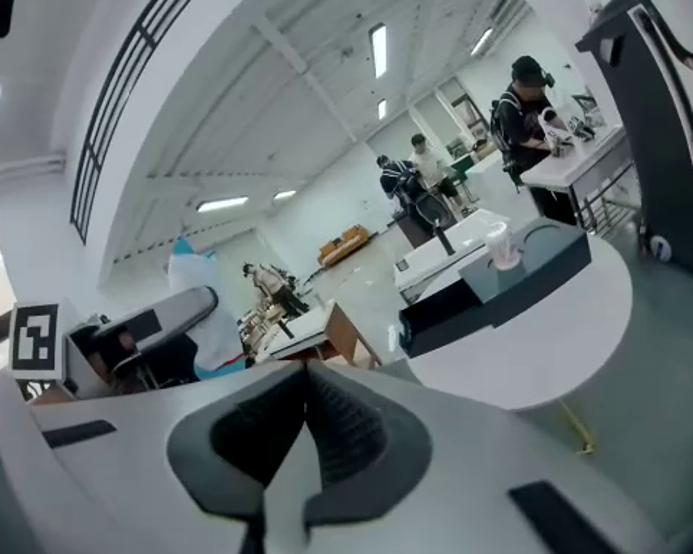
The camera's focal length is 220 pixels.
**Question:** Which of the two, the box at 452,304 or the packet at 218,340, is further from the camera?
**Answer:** box

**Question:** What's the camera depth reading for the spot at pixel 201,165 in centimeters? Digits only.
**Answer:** 232

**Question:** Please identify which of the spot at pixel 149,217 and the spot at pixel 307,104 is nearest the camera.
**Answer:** spot at pixel 149,217

